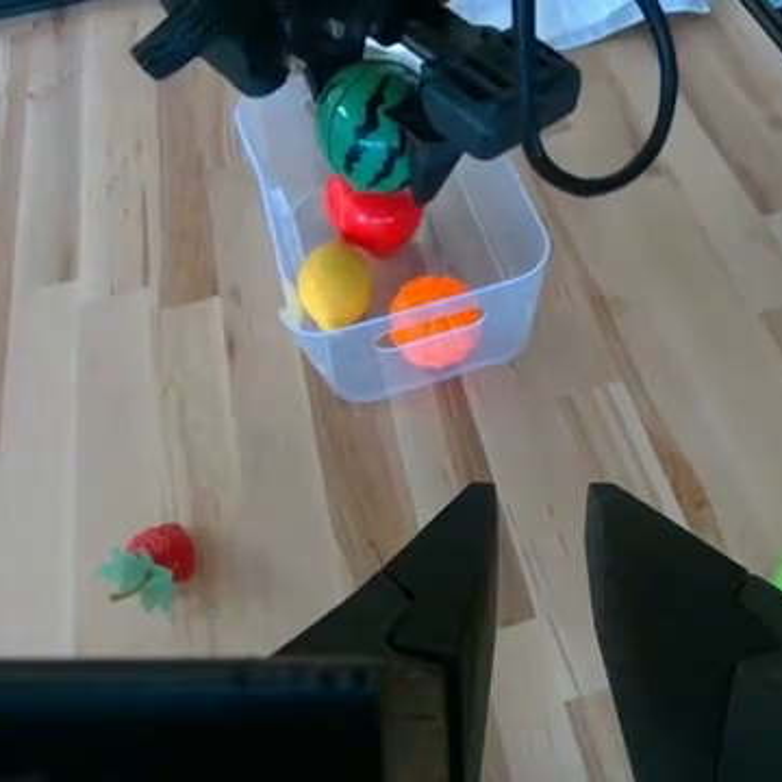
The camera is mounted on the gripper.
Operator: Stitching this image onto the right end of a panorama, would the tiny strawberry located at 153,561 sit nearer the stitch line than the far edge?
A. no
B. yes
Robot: B. yes
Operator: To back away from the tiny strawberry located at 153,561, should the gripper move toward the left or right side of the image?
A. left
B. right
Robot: B. right
